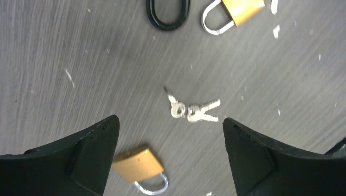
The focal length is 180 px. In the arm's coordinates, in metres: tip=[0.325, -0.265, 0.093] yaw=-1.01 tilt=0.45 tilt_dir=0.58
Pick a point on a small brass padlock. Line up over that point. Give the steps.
Small brass padlock: pixel (236, 11)
Spot straight below the gripper: (171, 88)
Error right in the image ≈ 0.063 m
Error up in the image ≈ 0.085 m
Image right, in the arm's axes = (cos(yaw), sin(yaw)) = (cos(-1.01), sin(-1.01)) = (0.532, -0.847)
Image up, in the arm's axes = (-sin(yaw), cos(yaw)) = (0.847, 0.532)
Move = error right × image right + error up × image up = 0.063 × (0.532, -0.847) + 0.085 × (0.847, 0.532) = (0.106, -0.008) m
Goal = tip + move = (0.325, -0.265) + (0.106, -0.008) = (0.431, -0.273) m
Length of the move = √(0.106² + (-0.008)²) = 0.106 m
Lined up to begin with (within 0.02 m)? 0.106 ≥ 0.02, so no
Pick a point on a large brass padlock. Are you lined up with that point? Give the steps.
Large brass padlock: pixel (136, 165)
Spot straight below the gripper: (171, 88)
Error right in the image ≈ -0.052 m
Error up in the image ≈ -0.116 m
Image right, in the arm's axes = (cos(yaw), sin(yaw)) = (cos(-1.01), sin(-1.01)) = (0.532, -0.847)
Image up, in the arm's axes = (-sin(yaw), cos(yaw)) = (0.847, 0.532)
Move = error right × image right + error up × image up = -0.052 × (0.532, -0.847) + (-0.116) × (0.847, 0.532) = (-0.126, -0.018) m
Goal = tip + move = (0.325, -0.265) + (-0.126, -0.018) = (0.199, -0.283) m
Length of the move = √((-0.126)² + (-0.018)²) = 0.127 m
Lined up (within 0.02 m)? 0.127 ≥ 0.02, so no
